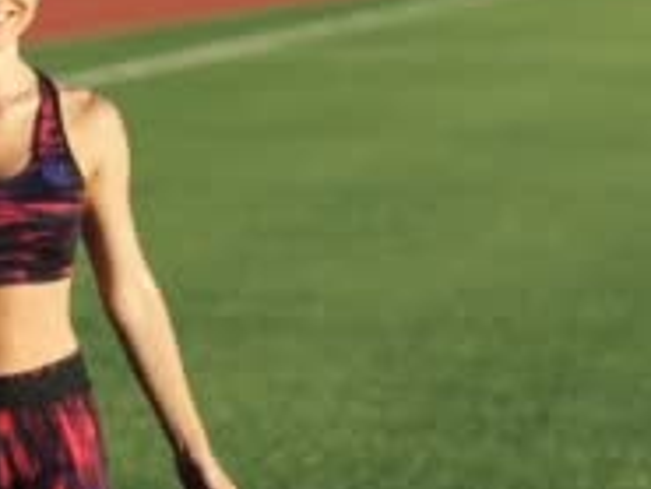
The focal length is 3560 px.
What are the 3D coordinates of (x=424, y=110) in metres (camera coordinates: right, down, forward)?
(0.70, -0.95, 25.37)

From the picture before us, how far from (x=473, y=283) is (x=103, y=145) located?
9.68 metres

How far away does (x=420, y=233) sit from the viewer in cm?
1668

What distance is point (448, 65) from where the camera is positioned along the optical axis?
31447 millimetres

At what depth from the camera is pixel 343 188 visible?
19.1 m

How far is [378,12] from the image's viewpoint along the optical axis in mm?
43900

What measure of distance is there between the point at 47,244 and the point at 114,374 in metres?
6.99

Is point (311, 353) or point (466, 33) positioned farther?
point (466, 33)

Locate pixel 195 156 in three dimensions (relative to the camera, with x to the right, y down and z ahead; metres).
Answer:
(-0.77, -0.52, 21.16)

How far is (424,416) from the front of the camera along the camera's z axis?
10.9m

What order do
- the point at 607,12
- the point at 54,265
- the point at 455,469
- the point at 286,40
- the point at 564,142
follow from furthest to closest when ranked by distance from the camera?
the point at 607,12 → the point at 286,40 → the point at 564,142 → the point at 455,469 → the point at 54,265

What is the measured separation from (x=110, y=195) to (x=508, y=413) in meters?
6.09

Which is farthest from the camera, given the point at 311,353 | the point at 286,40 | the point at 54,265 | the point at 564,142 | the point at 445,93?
the point at 286,40

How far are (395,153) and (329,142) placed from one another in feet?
2.88

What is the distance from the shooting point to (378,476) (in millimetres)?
9775

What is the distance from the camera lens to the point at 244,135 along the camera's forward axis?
22.9 m

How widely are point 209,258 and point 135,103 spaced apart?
10860 mm

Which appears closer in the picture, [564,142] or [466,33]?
[564,142]

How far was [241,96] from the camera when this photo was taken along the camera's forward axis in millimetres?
26938

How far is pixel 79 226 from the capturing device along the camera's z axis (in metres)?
4.97

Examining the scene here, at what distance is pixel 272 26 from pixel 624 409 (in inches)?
1143

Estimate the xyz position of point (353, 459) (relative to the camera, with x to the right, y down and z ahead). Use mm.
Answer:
(80, 607, 10078)
